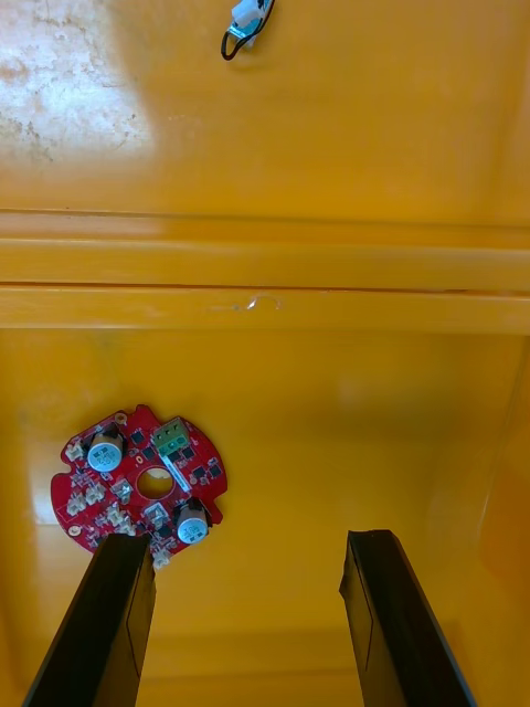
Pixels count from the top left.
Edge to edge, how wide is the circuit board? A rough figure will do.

9 centimetres.

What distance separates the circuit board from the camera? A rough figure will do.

23 centimetres.

